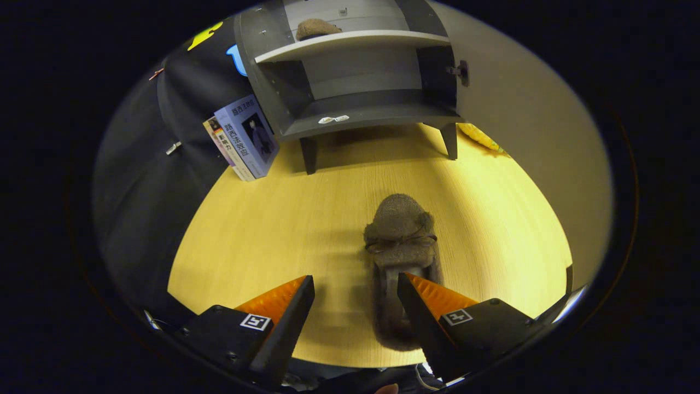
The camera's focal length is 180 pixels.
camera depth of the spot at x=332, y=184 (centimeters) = 37.7
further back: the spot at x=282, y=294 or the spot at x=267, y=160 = spot at x=267, y=160
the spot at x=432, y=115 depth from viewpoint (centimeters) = 25.9
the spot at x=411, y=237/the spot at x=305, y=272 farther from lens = spot at x=305, y=272
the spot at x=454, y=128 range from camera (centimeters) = 30.3
